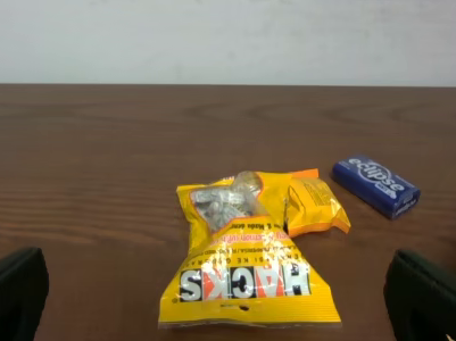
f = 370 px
Q1. Should a rope on the blue wrapper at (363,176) be pulled rightwards to centre it in the frame?
A1. no

Q2. Which way, right or left in the camera's view, would the yellow packet at (247,282) move if kicked on the side turned away from the blue wrapper?
A2. right

Q3. Using a depth slice that isolates whichever of the yellow packet at (247,282) and the blue wrapper is nearer, would the slice contain the blue wrapper?
A3. no

